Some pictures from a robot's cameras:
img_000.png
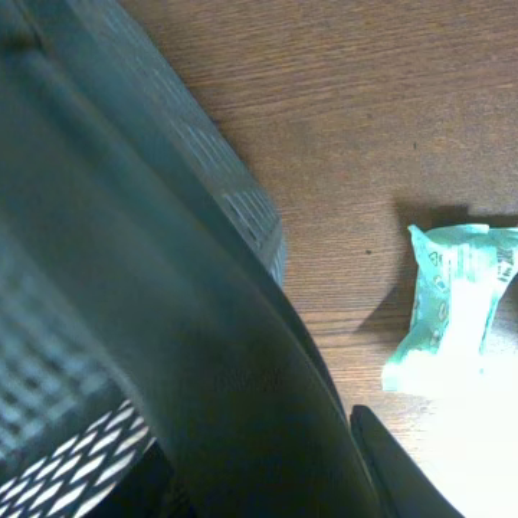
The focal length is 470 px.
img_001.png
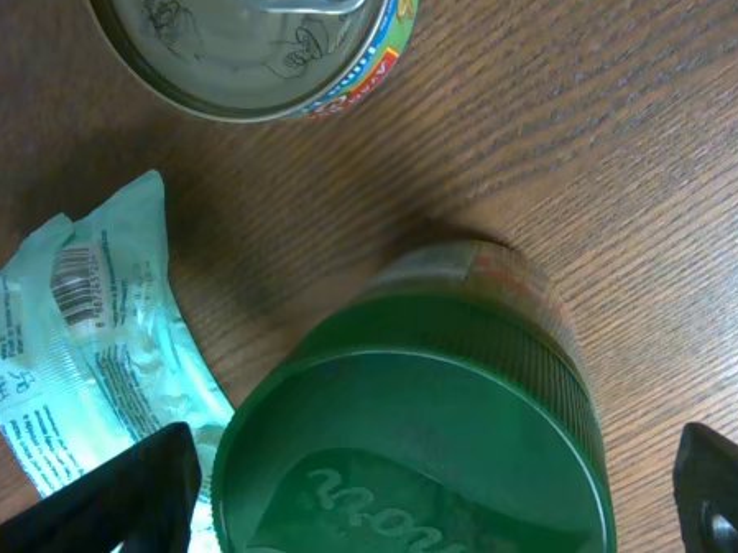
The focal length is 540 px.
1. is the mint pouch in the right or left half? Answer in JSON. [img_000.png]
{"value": "right"}
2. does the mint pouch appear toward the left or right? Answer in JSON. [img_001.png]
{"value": "left"}
